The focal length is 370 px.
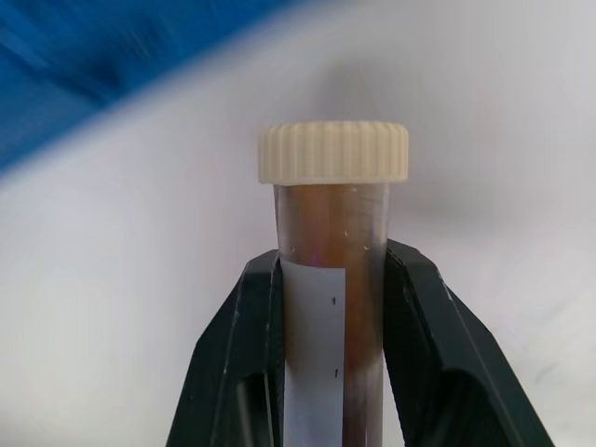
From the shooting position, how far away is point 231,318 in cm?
6.6

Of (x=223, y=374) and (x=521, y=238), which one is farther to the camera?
(x=521, y=238)

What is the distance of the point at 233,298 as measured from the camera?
0.227 ft

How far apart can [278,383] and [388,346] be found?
28mm

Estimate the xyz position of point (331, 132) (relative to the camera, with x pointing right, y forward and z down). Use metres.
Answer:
(0.007, 0.070, -0.017)

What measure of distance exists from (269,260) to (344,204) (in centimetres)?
2.1

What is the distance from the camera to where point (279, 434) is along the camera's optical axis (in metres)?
0.065

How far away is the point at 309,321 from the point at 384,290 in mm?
18

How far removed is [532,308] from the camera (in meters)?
0.119

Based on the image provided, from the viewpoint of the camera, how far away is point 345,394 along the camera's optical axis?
0.262 ft

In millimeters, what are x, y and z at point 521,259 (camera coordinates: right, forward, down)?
(72, 116, 12)

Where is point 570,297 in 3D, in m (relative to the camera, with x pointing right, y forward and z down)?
(0.088, 0.117, 0.024)

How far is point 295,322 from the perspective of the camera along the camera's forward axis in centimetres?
7.9

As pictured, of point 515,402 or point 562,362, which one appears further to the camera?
point 562,362

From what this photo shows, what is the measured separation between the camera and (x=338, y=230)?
0.074 meters

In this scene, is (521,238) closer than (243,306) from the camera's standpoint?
No

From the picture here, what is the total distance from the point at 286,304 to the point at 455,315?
3.4cm

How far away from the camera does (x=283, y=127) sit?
0.241 ft

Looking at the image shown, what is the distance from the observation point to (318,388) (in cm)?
8.0

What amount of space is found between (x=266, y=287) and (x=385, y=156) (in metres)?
0.034
